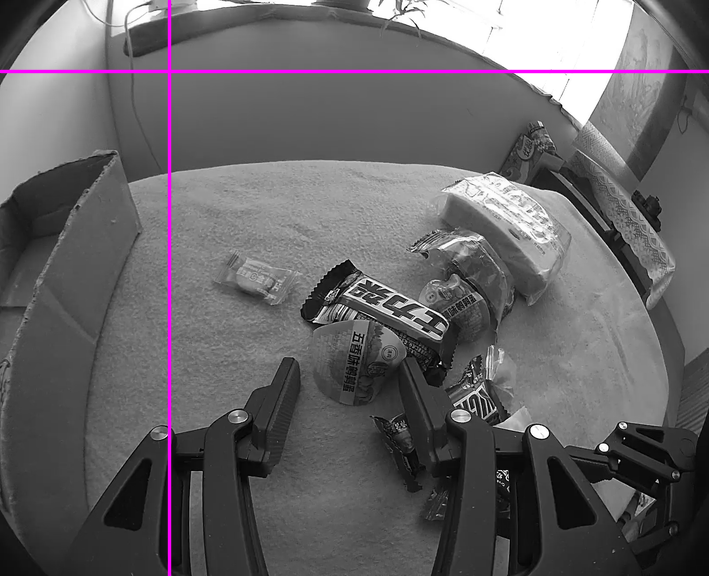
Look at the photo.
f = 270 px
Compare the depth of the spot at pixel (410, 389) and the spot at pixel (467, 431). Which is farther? the spot at pixel (410, 389)
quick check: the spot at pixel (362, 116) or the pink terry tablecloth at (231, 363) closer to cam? the pink terry tablecloth at (231, 363)
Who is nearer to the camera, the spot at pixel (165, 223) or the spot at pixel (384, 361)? the spot at pixel (384, 361)
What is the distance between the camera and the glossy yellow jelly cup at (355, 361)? 11.6 cm
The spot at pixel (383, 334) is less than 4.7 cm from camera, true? no
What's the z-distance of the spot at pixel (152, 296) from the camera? 12.8 cm
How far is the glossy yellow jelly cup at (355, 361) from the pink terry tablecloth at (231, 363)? 6.0 cm
